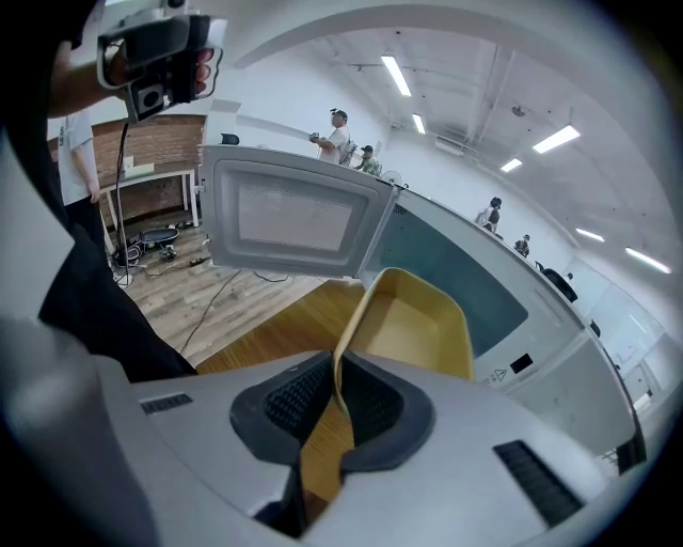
camera to the microwave door at <294, 214> distance pls
I need it in m. A rough figure will do. Reply in plain English. Depth: 0.3 m.
In this picture, how far from the camera is the point at <308, 211> (m)? A rough figure will do. Reply in plain English. 0.3 m or so.
What depth does the camera see the point at <381, 131> at (m)? A rough figure will do. Reply in plain English. 4.1 m, roughly.
Guess how far the point at <410, 144> is from the lens. I need it in m. A rough figure will do. Reply in plain English. 4.2 m from the camera.
What's the 3D distance the point at <403, 138> to the microwave door at <294, 214> (m)? A rough figure will do. Reply in plain English. approx 6.2 m
hey which is further back, the point at <223, 321> or the point at <446, 170>
Reply in plain English. It would be the point at <446, 170>.
How far off is the point at <403, 138> from whoever took this picture (m)? A rough figure will do. Reply in plain English. The point at <403, 138> sits about 4.2 m away.
If I'm looking through this camera, how far away is the point at <482, 188> (m)? A rough figure will do. Reply in plain English. The depth is 3.8 m.
